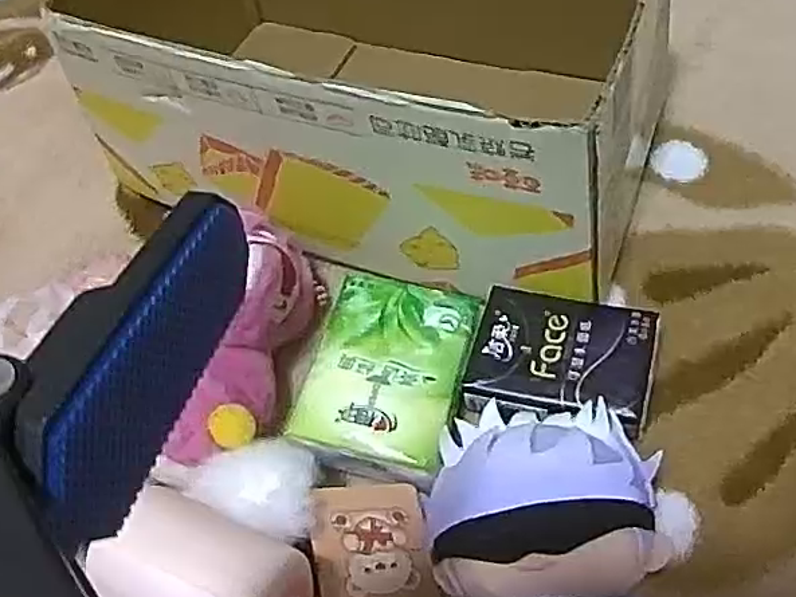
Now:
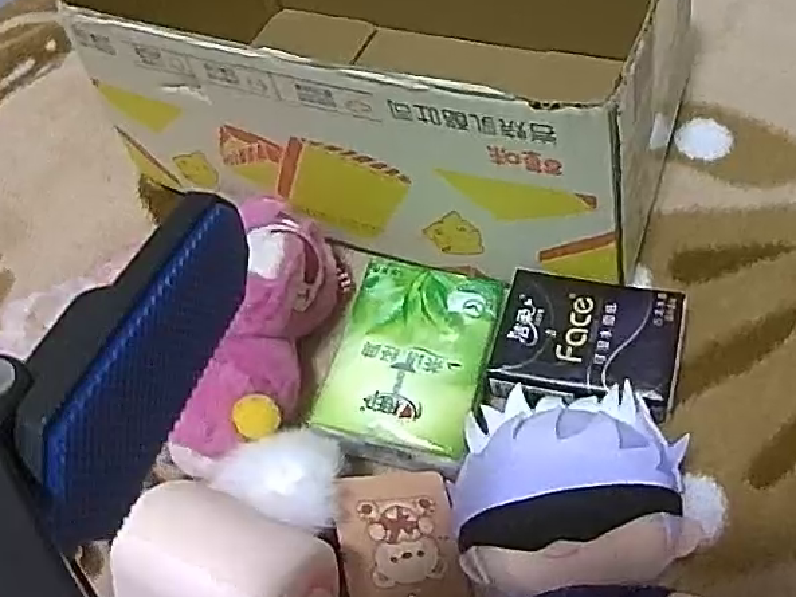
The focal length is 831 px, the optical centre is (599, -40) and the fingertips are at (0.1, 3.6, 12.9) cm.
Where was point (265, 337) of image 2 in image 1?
[242, 347]
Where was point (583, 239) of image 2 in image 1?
[559, 257]
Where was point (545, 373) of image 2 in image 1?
[519, 389]
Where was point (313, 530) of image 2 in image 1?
[288, 540]
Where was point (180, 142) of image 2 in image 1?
[160, 152]
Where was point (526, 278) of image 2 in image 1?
[502, 294]
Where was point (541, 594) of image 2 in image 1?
out of view
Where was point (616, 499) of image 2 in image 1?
[590, 513]
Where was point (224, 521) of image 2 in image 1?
[200, 529]
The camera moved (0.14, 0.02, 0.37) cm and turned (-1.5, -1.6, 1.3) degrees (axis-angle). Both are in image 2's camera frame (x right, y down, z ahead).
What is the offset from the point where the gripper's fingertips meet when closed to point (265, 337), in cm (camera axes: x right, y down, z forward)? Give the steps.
Same point in image 1: (242, 347)
Lens distortion: too large to triangulate
Estimated depth ≈ 25.2 cm
Right of the camera ≈ -11.7 cm
Down from the camera ≈ 13.2 cm
From the fingertips = (right, down, depth) − fingertips = (-11.7, 13.2, 25.2) − (0.1, 3.6, 12.9) = (-11.8, 9.6, 12.3) cm
Is that point where the fingertips would close? no
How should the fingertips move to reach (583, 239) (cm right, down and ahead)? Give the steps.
Same point in image 1: (559, 257)
Lens distortion: small
Corrected for the turn = (559, 257) rotated by (1.5, 1.6, -1.3) degrees = (589, 233)
Parallax in x = 589 − 583 = 6 px, too small to triangulate
Estimated depth ≈ 27.7 cm
Right of the camera ≈ -0.6 cm
Down from the camera ≈ 9.7 cm
From the fingertips = (right, down, depth) − fingertips = (-0.6, 9.7, 27.7) − (0.1, 3.6, 12.9) = (-0.7, 6.1, 14.8) cm
Is that point where the fingertips would close? no
